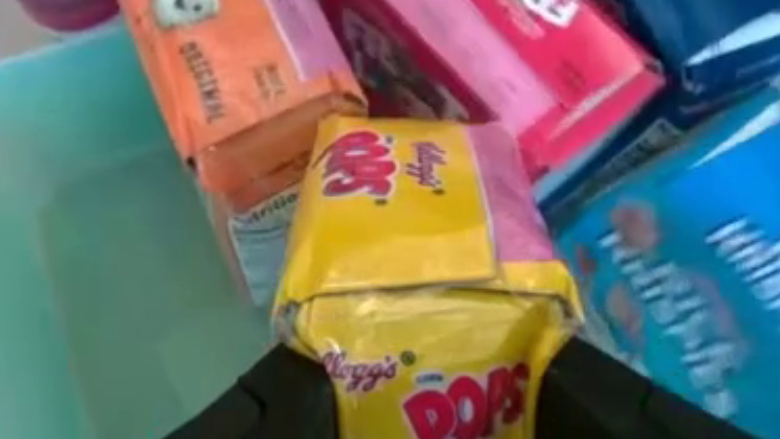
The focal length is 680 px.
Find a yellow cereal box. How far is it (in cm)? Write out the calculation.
Location: (425, 299)
Endpoints: (302, 351), (548, 363)
Span in the image = √((548 − 302)² + (363 − 351)²) = 246 px
Real span ≈ 3.0 cm
Distance = focal length × real span ÷ span in the image = 680 × 3.0 ÷ 246 = 8.3 cm
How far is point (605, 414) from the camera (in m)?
0.068
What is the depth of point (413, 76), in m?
0.156
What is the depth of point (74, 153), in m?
0.248
